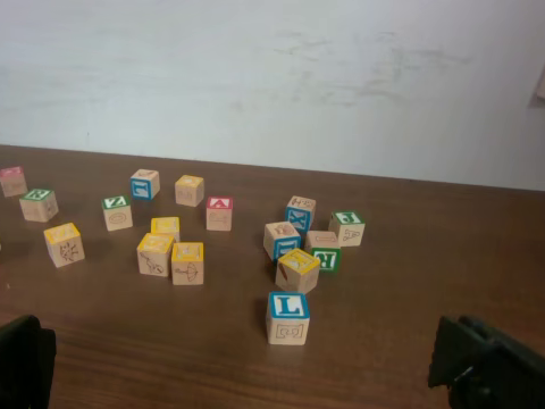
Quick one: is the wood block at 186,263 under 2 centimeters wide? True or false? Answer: false
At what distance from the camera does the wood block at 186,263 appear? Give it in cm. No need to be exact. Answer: 35 centimeters
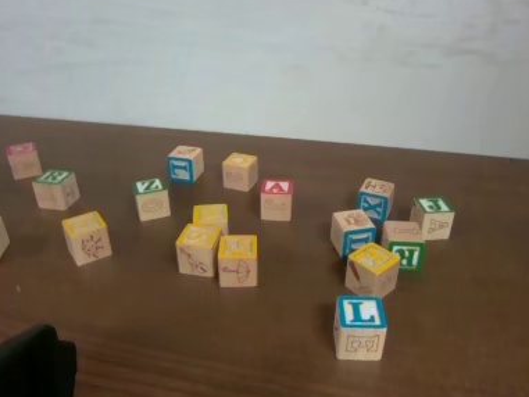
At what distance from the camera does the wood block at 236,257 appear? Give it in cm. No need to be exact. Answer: 35 centimeters
